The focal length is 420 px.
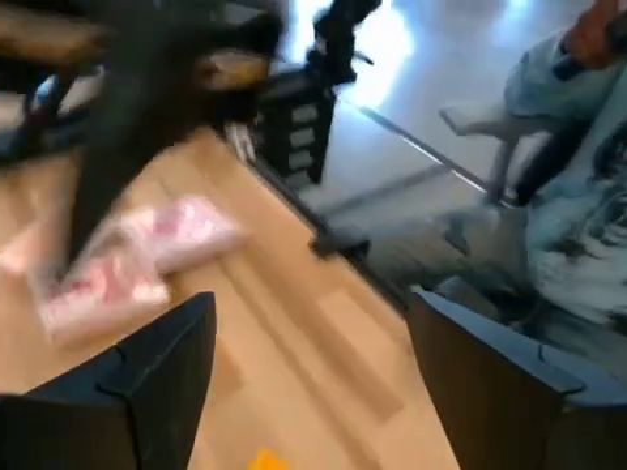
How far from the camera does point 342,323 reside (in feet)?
1.157

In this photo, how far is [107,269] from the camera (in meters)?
0.324

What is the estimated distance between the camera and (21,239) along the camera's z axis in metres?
0.348

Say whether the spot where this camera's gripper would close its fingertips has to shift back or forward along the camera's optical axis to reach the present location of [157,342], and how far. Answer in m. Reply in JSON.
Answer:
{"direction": "back", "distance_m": 0.037}

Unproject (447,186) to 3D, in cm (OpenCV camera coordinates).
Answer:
(59.1, -21.7, 193.2)

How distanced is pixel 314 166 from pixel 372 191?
3.757 feet

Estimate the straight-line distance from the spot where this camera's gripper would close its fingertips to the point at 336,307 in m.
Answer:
0.258

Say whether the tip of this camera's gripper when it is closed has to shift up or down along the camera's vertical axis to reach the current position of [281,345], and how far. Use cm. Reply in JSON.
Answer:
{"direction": "down", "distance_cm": 6.6}

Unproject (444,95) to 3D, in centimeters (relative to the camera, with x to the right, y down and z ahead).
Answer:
(78.5, -83.8, 261.6)

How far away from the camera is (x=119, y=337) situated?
1.033ft

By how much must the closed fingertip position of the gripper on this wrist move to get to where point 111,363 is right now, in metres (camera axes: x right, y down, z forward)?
(-0.034, 0.000, -0.045)

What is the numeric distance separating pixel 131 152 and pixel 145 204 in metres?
0.340

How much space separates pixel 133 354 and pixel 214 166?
44.6cm

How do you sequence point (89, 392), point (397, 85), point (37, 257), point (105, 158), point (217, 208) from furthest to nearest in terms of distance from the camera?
point (397, 85)
point (217, 208)
point (37, 257)
point (105, 158)
point (89, 392)

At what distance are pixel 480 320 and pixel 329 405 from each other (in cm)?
23.5

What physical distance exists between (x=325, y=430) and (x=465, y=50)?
3480 millimetres

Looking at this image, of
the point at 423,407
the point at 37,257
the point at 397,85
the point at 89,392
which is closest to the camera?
the point at 89,392

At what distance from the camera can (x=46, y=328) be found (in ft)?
0.903

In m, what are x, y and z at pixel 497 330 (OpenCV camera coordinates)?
(0.035, 0.018, 0.084)

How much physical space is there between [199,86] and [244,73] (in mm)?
20

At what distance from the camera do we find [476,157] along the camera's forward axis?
83.85 inches

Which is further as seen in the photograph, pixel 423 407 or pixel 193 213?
pixel 193 213

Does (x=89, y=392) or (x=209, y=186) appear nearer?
(x=89, y=392)

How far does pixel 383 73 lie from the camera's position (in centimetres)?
280.1

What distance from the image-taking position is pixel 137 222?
36.1 centimetres

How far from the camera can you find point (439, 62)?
3.027m

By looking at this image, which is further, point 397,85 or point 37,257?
point 397,85
